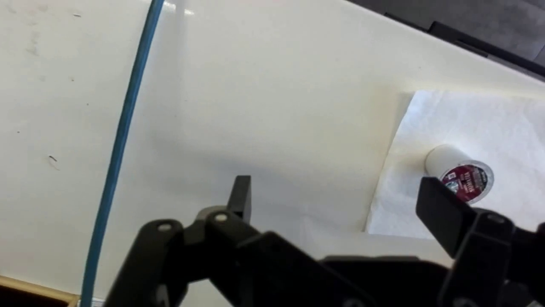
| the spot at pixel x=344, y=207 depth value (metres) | 0.359 |
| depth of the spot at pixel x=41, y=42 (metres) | 0.290 |
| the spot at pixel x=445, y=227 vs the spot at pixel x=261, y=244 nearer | spot at pixel x=261, y=244 |
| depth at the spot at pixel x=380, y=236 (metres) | 0.374 |
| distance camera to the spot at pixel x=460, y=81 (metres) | 0.288 |
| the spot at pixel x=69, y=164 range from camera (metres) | 0.350 |
